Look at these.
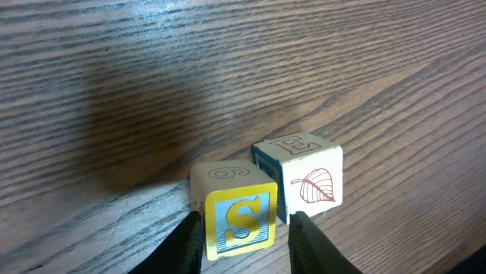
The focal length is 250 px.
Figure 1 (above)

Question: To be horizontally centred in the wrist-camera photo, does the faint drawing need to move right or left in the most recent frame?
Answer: left

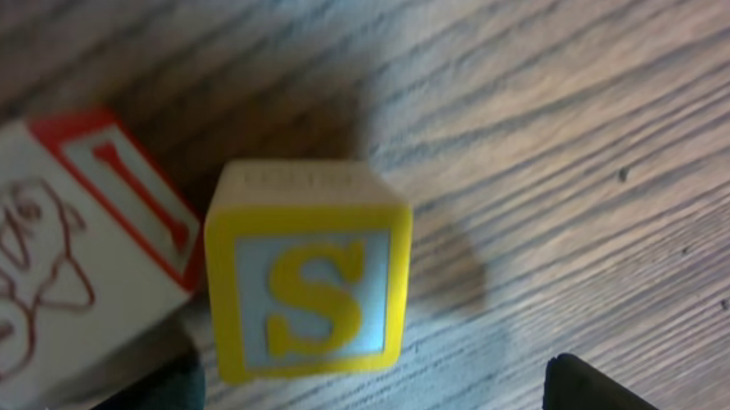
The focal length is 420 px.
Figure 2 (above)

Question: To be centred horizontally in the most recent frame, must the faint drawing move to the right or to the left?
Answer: right

